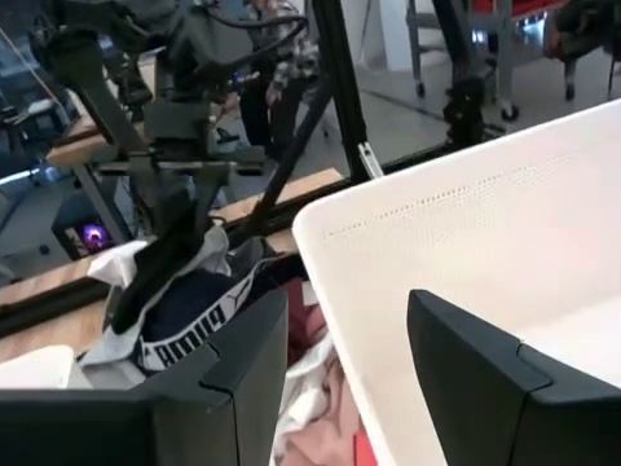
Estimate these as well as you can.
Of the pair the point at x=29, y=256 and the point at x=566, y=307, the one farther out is the point at x=29, y=256.
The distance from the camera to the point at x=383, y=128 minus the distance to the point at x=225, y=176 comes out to 2.93m.
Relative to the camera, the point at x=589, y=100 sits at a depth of 2.78m.
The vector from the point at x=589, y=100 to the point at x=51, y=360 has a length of 3.37m.
